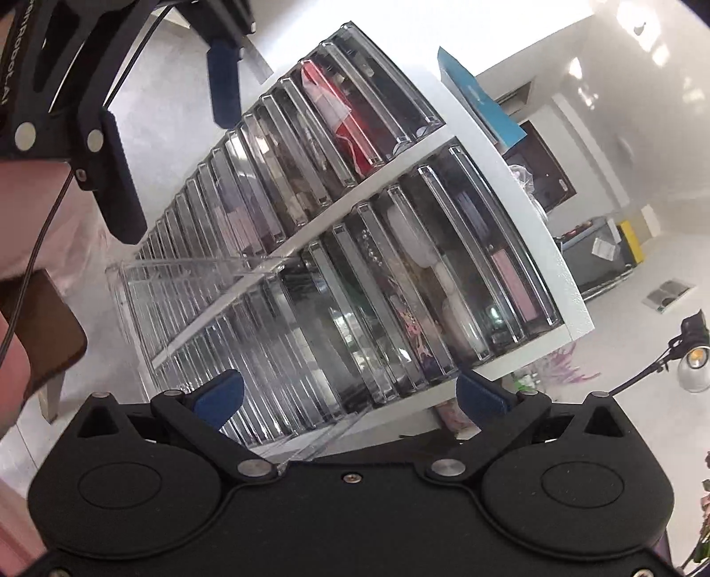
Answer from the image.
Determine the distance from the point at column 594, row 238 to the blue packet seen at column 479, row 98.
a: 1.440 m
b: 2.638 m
b
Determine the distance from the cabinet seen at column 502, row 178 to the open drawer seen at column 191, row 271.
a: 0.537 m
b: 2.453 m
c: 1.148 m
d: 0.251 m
a
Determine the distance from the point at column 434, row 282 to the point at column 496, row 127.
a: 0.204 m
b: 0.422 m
a
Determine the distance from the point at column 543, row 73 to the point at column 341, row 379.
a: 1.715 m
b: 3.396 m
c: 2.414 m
b
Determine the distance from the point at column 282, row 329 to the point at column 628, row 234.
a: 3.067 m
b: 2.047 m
a
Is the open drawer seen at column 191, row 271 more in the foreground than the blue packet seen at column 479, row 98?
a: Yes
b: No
b
